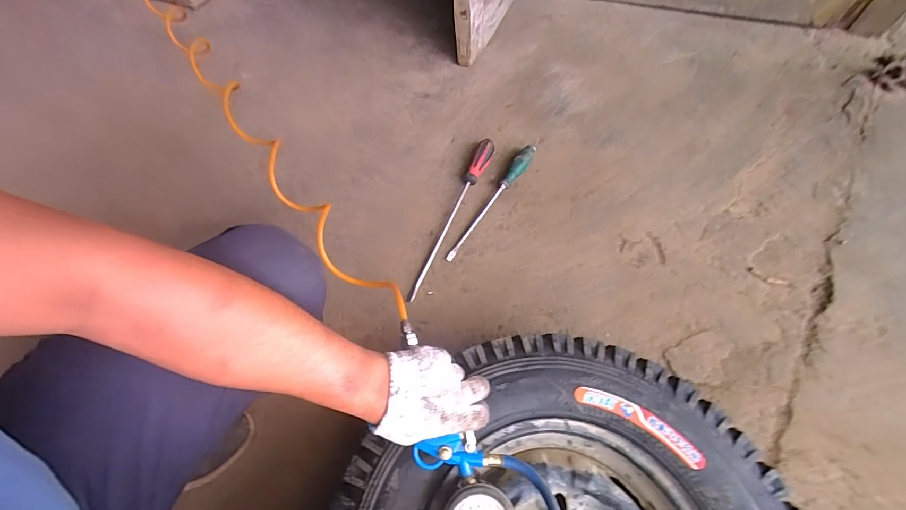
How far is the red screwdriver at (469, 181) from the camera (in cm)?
76.8
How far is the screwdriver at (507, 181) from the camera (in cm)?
77.9
